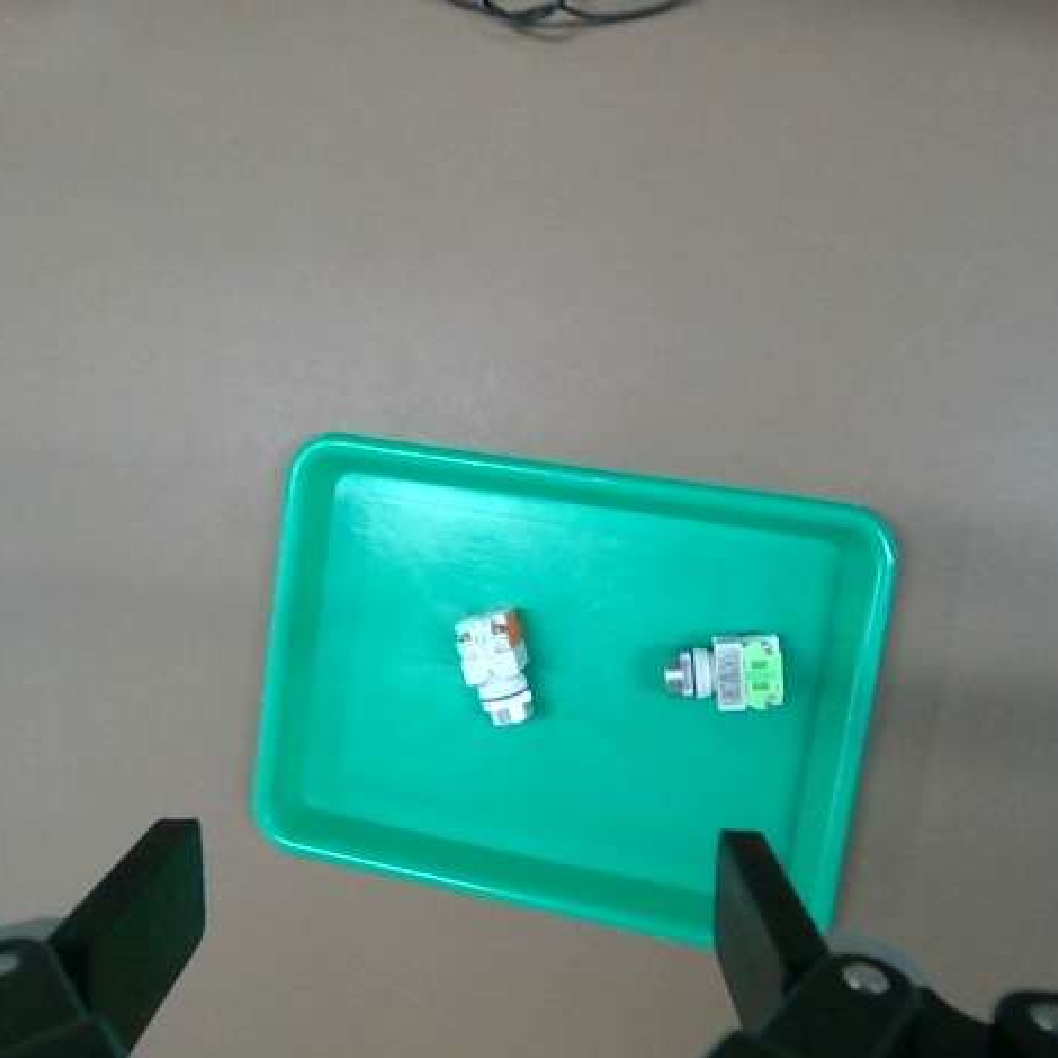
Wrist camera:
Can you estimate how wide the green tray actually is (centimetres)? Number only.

34.0

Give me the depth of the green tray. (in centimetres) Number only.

51.5

